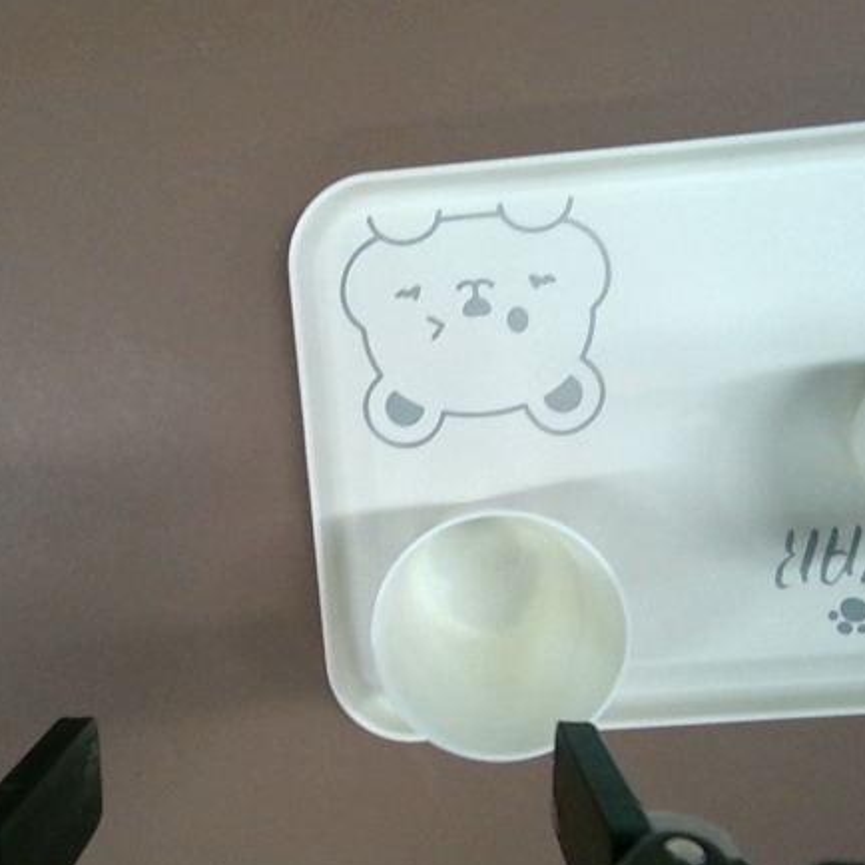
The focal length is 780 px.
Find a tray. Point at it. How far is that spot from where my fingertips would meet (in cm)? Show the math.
Where the fingertips would meet: at (326, 763), depth ≈ 16.4 cm
Tray: at (628, 343), depth ≈ 29.8 cm
Forward = object depth - fingertip depth = 29.8 - 16.4 = 13.4 cm
Right of the fingertips ≈ 10.8 cm
Down from the fingertips ≈ -11.1 cm
Total distance = √(forward² + right² + down²) = √(13.4² + 10.8² + (-11.1)²) = 20.5 cm
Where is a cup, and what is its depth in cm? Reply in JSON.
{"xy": [499, 636], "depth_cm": 31.1}
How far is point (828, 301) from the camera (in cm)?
29.1
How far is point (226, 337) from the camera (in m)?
0.31
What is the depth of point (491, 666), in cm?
31.1
